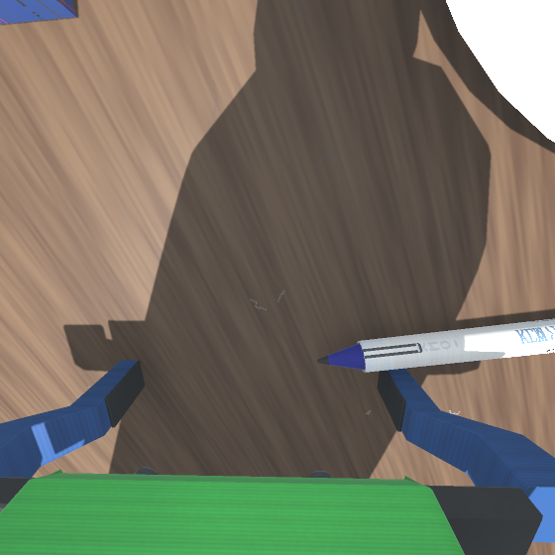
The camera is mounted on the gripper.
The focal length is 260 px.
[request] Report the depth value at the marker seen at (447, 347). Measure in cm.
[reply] approx. 8.8 centimetres
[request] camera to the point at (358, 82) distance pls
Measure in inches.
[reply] approx. 2.9 inches
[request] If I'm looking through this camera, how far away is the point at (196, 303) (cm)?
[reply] approx. 9.6 centimetres
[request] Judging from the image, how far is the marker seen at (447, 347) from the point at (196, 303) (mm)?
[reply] approx. 90 millimetres
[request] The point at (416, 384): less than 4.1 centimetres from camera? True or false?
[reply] false
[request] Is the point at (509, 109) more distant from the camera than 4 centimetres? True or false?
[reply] true
